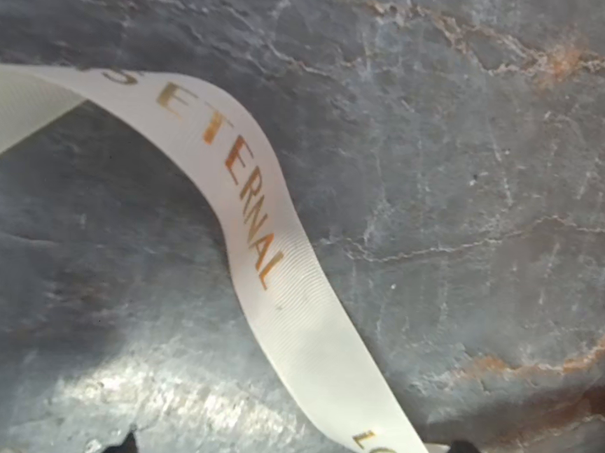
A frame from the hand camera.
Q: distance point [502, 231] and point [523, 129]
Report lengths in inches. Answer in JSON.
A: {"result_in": 1.2}
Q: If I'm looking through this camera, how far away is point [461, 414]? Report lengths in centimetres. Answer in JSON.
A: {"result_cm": 17.6}
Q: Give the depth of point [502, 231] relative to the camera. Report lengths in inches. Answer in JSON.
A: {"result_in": 6.4}
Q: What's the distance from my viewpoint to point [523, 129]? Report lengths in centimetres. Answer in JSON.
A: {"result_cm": 15.4}
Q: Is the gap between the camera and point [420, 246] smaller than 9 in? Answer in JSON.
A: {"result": true}
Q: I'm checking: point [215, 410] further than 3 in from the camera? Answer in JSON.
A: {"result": true}
